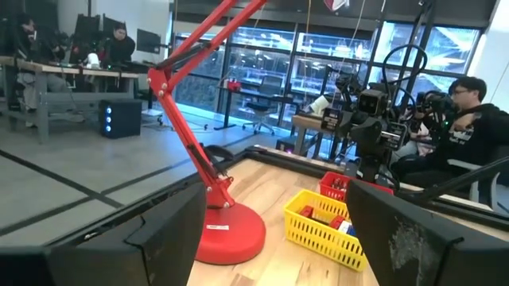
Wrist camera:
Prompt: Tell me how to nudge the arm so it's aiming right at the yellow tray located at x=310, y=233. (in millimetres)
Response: Right by 74 mm and down by 214 mm.

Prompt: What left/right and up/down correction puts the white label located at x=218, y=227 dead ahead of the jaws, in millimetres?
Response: Left by 69 mm and down by 197 mm.

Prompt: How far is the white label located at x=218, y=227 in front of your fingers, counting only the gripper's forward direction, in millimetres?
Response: About 231 mm.

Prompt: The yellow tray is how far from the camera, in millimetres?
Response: About 405 mm.

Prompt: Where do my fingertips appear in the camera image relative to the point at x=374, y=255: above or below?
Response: Above.

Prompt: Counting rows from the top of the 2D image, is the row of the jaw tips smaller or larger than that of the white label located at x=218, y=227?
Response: Smaller.

